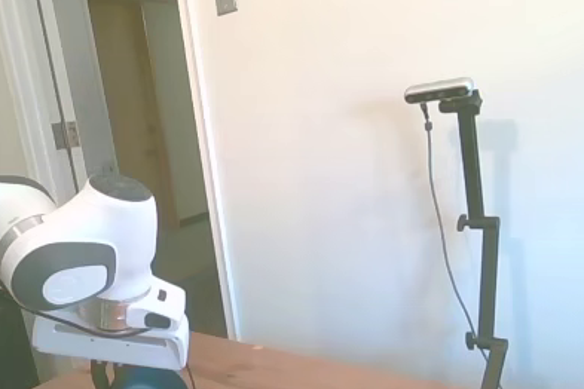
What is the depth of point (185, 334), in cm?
73.5
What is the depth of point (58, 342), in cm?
74.3
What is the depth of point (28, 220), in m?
0.60
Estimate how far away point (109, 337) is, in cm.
74.1
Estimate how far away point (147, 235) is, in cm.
65.2
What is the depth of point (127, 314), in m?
0.69
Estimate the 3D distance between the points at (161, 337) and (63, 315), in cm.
12.3
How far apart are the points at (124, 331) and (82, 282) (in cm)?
13.3
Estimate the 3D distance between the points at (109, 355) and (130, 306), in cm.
10.4
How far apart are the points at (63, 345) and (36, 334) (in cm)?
3.5
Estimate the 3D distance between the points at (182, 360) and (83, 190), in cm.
25.6
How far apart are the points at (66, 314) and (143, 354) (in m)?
0.11
